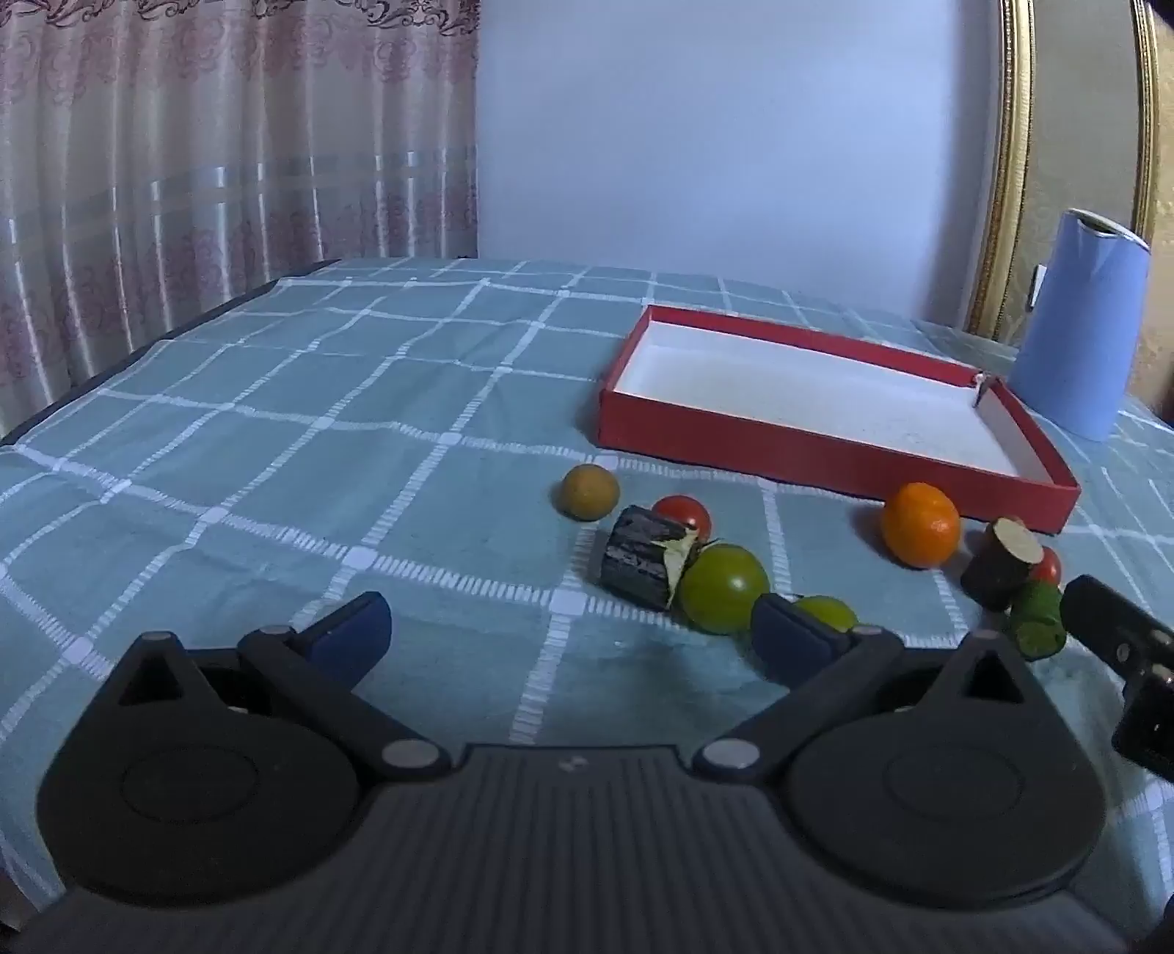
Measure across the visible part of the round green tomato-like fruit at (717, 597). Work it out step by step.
Physical span ~ 3.3 cm
Edge pixels: (701, 629), (744, 549)
Span in the image = sqrt((744 - 701)**2 + (629 - 549)**2) = 91 px
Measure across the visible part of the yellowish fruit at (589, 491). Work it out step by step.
Physical span ~ 2.6 cm
Edge pixels: (577, 519), (601, 467)
Span in the image = sqrt((601 - 577)**2 + (519 - 467)**2) = 57 px
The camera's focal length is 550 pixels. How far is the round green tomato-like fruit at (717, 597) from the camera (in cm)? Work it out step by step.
Distance = focal length * physical span / span in the image = 550 * 3.3 / 91 = 19.9 cm
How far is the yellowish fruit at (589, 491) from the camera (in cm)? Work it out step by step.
Distance = focal length * physical span / span in the image = 550 * 2.6 / 57 = 25.1 cm
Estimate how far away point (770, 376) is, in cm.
40.5
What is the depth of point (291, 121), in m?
0.786
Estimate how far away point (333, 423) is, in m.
0.316
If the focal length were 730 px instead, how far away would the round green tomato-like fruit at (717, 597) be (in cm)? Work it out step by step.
Distance = focal length * physical span / span in the image = 730 * 3.3 / 91 = 26.5 cm
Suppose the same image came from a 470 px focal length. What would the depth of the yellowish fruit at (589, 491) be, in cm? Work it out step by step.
Distance = focal length * physical span / span in the image = 470 * 2.6 / 57 = 21.4 cm
